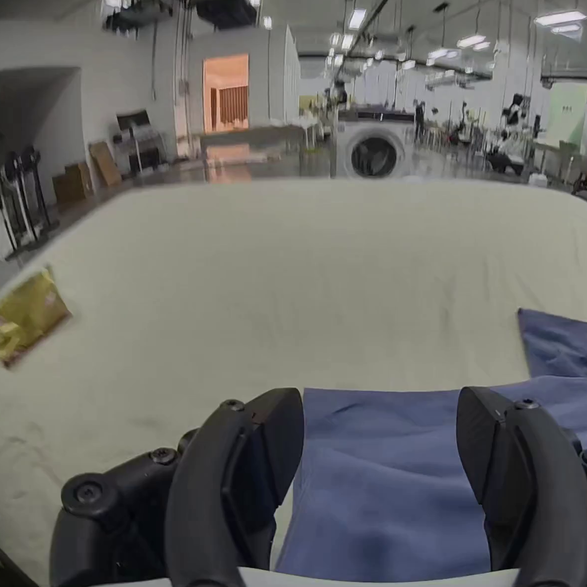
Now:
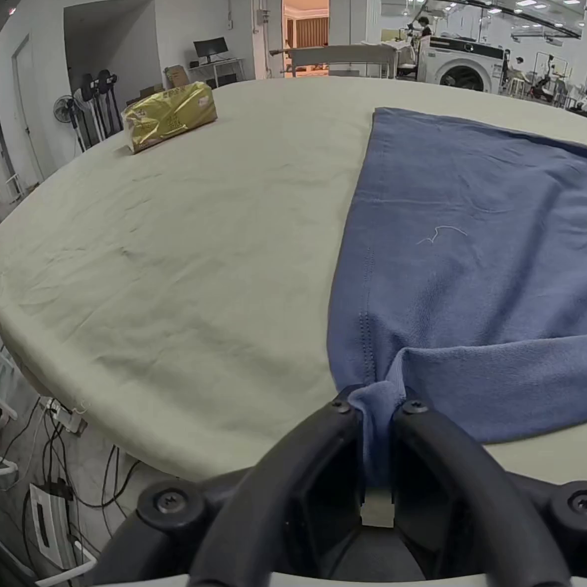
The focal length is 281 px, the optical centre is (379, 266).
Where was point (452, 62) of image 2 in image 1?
[362, 134]
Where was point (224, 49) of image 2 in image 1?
[147, 123]
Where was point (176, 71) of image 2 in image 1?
[99, 148]
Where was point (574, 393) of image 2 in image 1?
out of view
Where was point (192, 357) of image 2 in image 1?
out of view
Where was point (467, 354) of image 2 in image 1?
out of view
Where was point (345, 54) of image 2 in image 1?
[256, 136]
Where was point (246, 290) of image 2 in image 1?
out of view
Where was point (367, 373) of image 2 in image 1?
out of view
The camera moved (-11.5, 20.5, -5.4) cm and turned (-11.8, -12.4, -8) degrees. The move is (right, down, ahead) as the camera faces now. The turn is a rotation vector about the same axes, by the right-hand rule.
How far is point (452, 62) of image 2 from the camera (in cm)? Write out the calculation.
Match in image 1: (362, 134)
Lens distortion: too large to triangulate
Estimated depth ~ 169.4 cm
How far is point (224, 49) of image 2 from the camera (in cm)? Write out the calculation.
Match in image 1: (147, 123)
Lens distortion: too large to triangulate
Estimated depth ~ 398.3 cm
